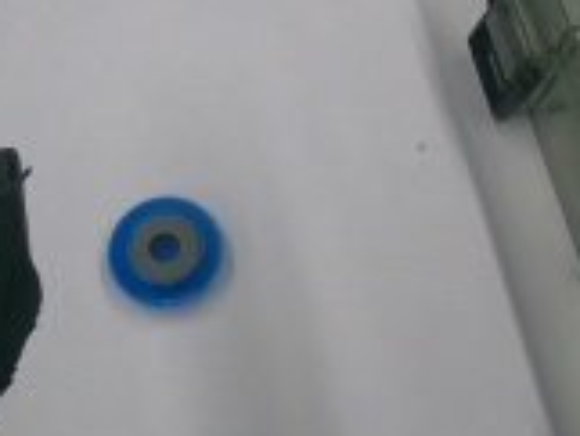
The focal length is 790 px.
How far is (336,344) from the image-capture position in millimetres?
201

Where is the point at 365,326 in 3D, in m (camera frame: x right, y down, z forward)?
(0.019, 0.027, 0.202)

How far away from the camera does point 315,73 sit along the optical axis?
0.226m

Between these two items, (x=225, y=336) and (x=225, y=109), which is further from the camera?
(x=225, y=109)

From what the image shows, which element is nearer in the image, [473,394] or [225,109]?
[473,394]

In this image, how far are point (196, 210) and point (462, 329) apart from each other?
7.4cm

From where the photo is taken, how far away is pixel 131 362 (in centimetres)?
19.8

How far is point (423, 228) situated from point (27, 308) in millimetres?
137

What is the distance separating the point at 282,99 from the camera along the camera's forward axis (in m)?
0.223

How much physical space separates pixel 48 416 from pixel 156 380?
1.06 inches

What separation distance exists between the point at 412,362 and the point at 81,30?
0.437 ft

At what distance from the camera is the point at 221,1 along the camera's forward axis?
233 mm

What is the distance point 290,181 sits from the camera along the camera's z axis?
21.5 cm

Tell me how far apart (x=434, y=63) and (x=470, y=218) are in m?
0.048

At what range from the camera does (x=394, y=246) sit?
0.687 ft

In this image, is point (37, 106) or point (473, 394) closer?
point (473, 394)

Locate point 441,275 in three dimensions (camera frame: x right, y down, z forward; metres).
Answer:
(0.039, 0.015, 0.207)

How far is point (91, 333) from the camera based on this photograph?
0.200 metres

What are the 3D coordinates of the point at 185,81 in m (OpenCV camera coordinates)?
(-0.030, -0.040, 0.224)

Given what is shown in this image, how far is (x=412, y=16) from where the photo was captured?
23.3cm

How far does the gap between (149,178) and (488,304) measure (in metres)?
0.095
